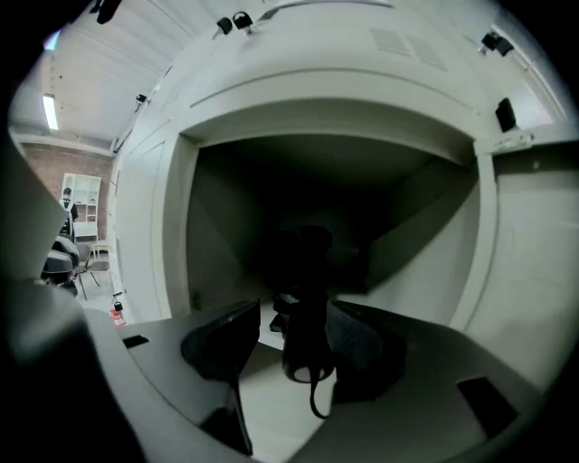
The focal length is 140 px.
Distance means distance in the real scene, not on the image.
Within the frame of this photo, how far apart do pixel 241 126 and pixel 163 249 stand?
14.1cm

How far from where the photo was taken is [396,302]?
152 millimetres

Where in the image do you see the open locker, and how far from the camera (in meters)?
[173, 227], 0.116 meters

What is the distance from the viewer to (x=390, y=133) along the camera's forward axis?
2.76 inches

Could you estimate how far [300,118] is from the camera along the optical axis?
81 mm

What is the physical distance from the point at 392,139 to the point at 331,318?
0.14m

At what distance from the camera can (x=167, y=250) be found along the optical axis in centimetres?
11.5

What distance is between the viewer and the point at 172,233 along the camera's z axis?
0.12m

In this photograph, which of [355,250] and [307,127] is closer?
[307,127]

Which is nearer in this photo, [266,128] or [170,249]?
[266,128]

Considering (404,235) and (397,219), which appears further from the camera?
(397,219)

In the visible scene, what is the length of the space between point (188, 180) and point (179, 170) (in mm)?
14

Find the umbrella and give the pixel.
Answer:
(307, 343)

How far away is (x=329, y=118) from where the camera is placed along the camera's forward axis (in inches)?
2.96

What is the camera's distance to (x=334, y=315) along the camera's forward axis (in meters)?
0.09

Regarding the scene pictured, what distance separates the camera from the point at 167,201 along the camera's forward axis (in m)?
0.11

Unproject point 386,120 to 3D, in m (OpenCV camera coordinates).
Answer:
(0.063, -0.073, 0.063)

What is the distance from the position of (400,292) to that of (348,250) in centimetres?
24.8

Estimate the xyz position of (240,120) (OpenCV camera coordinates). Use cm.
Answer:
(-4.0, -9.1, 8.9)
